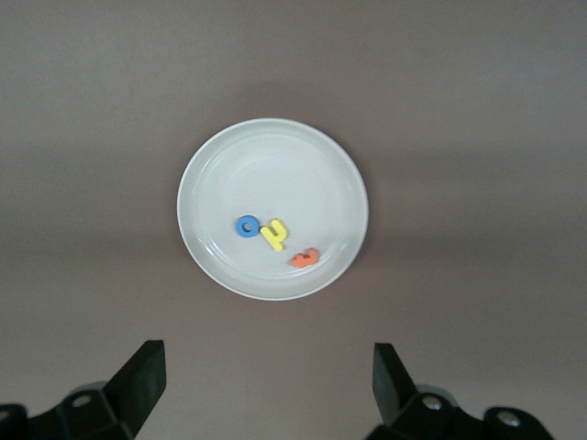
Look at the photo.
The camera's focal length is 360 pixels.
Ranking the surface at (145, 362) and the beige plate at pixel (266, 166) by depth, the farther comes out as the beige plate at pixel (266, 166).
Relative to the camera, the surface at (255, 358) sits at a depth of 46 cm.
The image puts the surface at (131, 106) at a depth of 37 cm.
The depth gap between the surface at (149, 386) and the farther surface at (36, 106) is 24 cm.
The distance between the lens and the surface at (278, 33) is 34 cm.
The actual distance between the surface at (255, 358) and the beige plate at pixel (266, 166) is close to 25 cm.
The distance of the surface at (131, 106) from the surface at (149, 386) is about 32 cm.
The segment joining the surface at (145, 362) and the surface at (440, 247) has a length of 35 cm.
